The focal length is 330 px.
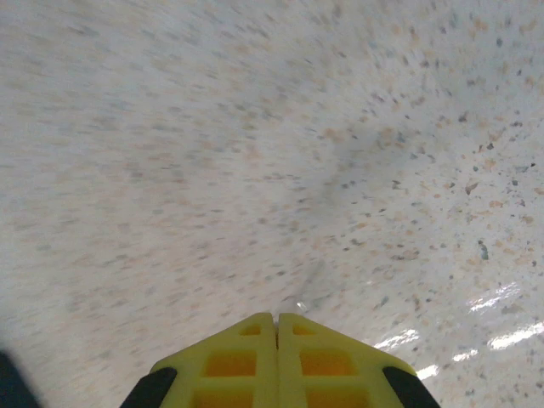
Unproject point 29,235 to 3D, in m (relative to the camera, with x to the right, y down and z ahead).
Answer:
(-0.135, 0.015, 0.183)

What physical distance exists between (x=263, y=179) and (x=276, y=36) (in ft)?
0.190

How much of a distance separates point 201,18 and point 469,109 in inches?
4.43

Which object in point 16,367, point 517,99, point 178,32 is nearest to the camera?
point 517,99

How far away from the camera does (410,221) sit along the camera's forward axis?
0.130 meters

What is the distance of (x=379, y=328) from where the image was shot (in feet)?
0.460

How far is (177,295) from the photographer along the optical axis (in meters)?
0.164

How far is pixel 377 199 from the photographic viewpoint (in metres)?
0.132

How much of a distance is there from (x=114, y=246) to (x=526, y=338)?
0.609 feet

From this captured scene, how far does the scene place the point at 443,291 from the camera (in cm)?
13.1

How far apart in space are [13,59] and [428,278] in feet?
0.730

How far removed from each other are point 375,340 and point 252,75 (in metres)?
0.123

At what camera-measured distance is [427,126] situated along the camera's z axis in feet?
0.406

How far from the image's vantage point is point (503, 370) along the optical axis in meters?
0.130

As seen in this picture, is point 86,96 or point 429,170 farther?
point 86,96

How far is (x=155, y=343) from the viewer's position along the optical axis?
17.2cm

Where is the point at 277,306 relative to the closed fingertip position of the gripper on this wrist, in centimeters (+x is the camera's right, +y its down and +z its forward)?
(0.1, 1.0, 5.8)

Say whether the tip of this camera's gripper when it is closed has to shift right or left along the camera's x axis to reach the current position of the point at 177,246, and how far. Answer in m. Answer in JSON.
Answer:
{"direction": "left", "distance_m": 0.047}

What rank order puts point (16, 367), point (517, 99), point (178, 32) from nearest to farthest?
point (517, 99)
point (178, 32)
point (16, 367)

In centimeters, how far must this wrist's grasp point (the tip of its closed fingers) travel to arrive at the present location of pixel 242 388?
3.5

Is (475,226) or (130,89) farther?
(130,89)

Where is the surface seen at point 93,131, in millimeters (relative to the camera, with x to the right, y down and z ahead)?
(-88, -37, 162)

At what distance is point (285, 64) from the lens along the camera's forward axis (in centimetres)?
13.3

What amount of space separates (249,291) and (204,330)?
0.033 m

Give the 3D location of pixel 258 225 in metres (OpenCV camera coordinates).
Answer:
(-0.006, 0.008, 0.147)

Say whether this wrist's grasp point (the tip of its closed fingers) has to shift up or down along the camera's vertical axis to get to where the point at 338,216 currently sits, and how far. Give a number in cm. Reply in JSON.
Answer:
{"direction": "up", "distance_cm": 3.1}

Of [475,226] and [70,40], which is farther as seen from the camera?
[70,40]
